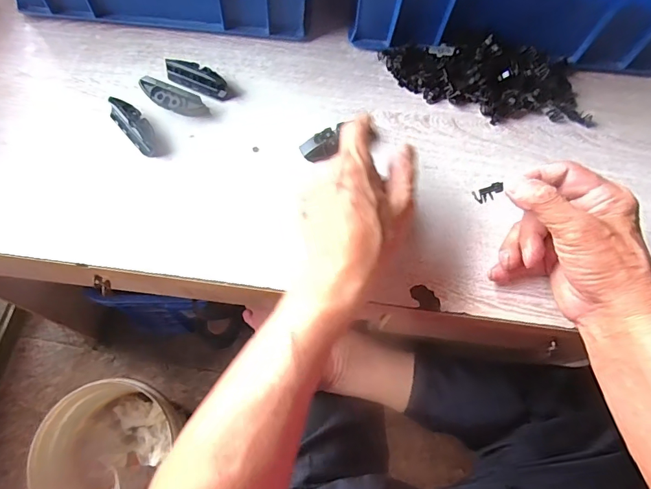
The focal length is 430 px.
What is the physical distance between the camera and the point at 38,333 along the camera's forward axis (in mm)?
1076

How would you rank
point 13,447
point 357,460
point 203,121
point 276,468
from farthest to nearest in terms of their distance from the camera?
point 13,447
point 357,460
point 203,121
point 276,468

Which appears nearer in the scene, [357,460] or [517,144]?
[517,144]

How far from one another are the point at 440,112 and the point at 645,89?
222mm

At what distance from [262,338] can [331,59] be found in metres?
0.32

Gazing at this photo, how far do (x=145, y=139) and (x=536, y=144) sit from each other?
38.3 cm

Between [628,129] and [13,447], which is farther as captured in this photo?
[13,447]

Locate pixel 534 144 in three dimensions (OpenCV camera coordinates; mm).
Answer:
(205, -98, 443)

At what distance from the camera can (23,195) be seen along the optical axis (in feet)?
1.24

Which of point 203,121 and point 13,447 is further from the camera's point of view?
point 13,447

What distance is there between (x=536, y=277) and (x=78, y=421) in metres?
0.96

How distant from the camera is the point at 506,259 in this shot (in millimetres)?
360

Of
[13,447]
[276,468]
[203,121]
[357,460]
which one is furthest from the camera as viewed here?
[13,447]

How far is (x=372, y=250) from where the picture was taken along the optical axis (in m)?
0.31

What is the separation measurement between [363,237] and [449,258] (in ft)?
0.38

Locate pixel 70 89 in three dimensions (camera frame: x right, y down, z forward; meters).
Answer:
(-0.265, -0.161, 0.426)

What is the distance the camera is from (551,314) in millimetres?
371

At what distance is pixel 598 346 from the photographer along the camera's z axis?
321mm

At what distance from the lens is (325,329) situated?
0.30m

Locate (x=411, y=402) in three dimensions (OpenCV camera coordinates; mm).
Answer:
(103, 192, 534)

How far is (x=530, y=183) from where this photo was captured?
12.96 inches

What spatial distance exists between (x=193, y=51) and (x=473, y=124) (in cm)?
30.6

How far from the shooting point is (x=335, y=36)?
1.580 ft
